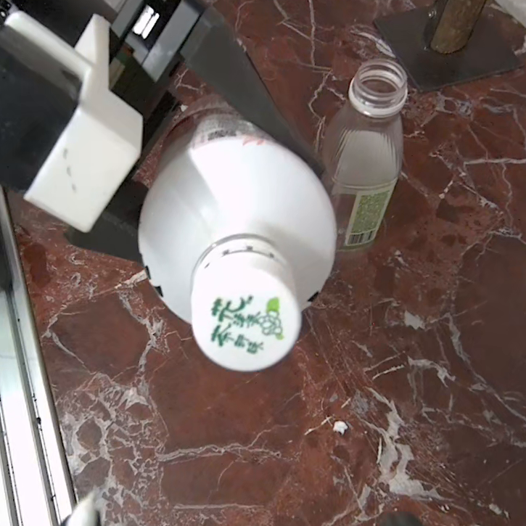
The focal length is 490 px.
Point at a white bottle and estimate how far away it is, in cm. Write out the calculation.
Position in the image: (234, 200)
Opposite edges: (145, 198), (323, 285)
Span in pixels = √((323 - 145)² + (285 - 198)²) = 198 px
Physical span ≈ 7.0 cm
Depth = focal length × physical span / span in pixels = 490 × 7.0 / 198 = 17.3 cm
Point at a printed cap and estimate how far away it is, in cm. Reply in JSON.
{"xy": [244, 323], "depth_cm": 13.0}
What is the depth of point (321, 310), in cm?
47.8
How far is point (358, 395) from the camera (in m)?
0.438
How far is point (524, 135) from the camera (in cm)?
57.5
